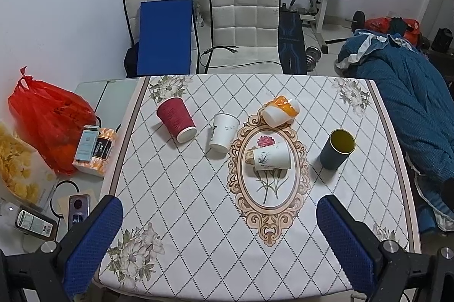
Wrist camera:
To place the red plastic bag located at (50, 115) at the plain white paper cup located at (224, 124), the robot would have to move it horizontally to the right in the image.
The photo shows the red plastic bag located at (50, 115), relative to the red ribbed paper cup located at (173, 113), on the left.
